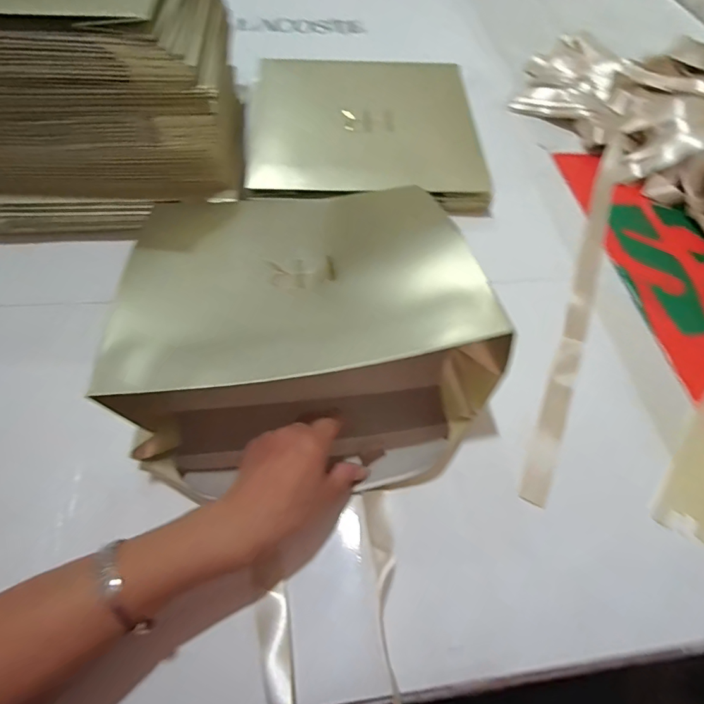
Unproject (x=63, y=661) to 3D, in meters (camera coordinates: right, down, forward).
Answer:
(-0.167, 0.179, 0.270)

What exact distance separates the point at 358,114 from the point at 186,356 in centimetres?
45.7

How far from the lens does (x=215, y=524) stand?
314 mm

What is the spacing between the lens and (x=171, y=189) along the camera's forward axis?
547mm

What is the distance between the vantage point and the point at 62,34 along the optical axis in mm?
410

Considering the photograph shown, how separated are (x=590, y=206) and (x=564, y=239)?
0.08 metres

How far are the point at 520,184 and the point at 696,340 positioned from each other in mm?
292

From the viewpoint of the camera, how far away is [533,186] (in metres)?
0.64

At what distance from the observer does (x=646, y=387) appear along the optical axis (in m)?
0.47

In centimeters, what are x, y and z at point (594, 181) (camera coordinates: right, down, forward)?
(33.6, -23.6, 64.2)

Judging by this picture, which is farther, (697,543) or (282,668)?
(697,543)

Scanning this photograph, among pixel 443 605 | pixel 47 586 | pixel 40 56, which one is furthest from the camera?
pixel 40 56

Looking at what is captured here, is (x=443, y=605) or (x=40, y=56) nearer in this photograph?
(x=443, y=605)

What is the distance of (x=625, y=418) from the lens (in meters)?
0.45

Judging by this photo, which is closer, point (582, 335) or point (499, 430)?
point (499, 430)

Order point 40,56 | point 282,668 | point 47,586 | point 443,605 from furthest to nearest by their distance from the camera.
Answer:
point 40,56
point 443,605
point 282,668
point 47,586

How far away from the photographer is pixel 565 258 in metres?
0.57

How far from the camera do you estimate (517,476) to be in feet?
1.35

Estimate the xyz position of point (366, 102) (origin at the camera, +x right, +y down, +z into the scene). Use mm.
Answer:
(20, -340, 634)

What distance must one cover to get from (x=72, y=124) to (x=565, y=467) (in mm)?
594

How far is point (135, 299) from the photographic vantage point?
1.216 ft

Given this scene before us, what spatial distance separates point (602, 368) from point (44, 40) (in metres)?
0.61

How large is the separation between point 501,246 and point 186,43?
40.1 cm
